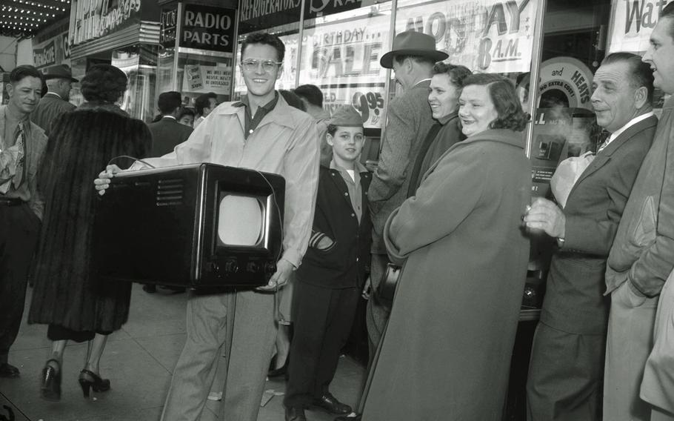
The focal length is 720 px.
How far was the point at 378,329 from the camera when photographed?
4.48 meters

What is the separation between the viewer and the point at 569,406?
325 centimetres

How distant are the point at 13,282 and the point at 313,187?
2753 millimetres

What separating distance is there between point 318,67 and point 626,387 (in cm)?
575

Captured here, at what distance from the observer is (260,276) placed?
3.04 m

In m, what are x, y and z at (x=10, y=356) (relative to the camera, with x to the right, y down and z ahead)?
(-2.56, 1.14, 5.61)

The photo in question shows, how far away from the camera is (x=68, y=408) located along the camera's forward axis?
4574 millimetres

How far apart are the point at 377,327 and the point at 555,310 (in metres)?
1.45

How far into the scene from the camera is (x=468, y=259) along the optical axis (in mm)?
3008

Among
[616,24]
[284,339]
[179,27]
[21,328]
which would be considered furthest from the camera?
[179,27]

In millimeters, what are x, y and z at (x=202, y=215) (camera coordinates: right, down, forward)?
(-516, 18, 2744)

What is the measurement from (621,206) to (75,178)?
326 centimetres

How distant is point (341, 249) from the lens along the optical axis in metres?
4.62

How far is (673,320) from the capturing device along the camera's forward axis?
219cm

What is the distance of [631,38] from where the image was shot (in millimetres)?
4504

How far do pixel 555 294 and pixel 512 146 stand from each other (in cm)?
73

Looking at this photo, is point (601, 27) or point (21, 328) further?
point (21, 328)

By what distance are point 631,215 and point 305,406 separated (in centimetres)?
258

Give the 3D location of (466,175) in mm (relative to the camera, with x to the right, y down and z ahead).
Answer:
(533, -145, 2947)

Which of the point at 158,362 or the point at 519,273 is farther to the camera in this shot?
the point at 158,362

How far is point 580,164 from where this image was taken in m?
3.83

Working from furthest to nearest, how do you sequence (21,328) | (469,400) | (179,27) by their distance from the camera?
(179,27) → (21,328) → (469,400)

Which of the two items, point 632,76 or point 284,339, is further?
point 284,339
